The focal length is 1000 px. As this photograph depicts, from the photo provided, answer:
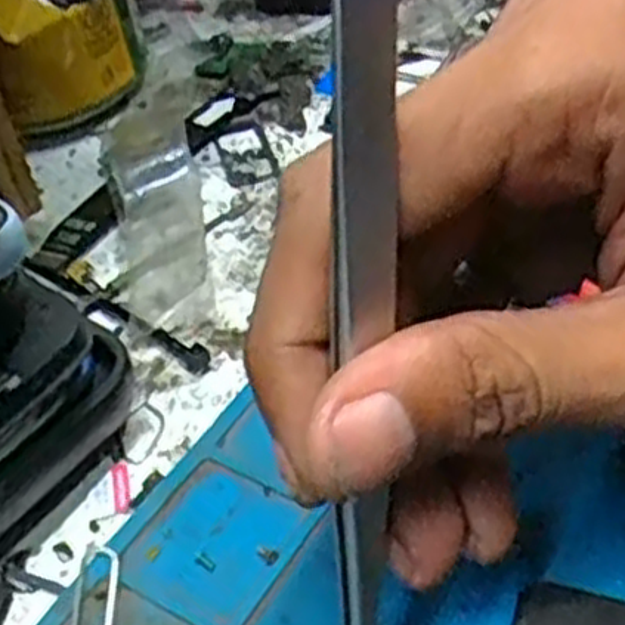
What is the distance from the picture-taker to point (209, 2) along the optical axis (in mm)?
358

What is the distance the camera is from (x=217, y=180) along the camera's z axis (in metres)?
0.28

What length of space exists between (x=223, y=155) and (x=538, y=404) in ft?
0.59

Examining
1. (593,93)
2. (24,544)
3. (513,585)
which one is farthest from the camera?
(24,544)

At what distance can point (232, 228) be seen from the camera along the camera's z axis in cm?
26.9

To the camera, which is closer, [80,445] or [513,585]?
[513,585]

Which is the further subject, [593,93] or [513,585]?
[513,585]

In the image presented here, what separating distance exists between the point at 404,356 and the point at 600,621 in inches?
2.98

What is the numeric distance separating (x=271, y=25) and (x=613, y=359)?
0.796ft

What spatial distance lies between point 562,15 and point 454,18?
8.59 inches

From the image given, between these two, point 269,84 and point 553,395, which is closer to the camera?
point 553,395

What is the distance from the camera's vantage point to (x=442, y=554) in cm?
14.8

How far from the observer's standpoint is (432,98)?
0.423 ft

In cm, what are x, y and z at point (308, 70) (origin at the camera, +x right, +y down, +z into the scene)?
(-0.1, -7.5, 31.4)

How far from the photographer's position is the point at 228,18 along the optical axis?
0.35 meters

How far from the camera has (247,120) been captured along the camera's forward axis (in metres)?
0.30

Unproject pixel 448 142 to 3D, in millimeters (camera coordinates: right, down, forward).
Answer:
(17, -22, 128)

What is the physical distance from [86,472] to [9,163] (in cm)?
9.8

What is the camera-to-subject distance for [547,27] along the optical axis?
0.419 ft

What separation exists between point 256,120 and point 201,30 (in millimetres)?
60

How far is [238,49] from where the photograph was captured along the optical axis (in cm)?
32.8

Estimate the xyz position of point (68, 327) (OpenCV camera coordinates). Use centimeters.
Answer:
(-4.6, 0.3, 19.2)

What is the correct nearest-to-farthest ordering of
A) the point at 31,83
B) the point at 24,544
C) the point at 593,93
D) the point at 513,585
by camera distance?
the point at 593,93 → the point at 513,585 → the point at 24,544 → the point at 31,83
